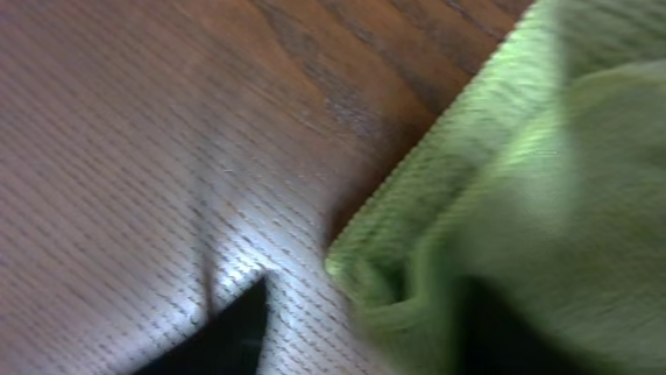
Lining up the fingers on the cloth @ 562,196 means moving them 52 mm right and 21 mm up.
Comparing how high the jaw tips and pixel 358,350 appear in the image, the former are higher.
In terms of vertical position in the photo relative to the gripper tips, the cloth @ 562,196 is further up.
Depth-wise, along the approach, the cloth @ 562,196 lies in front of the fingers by 17 mm.
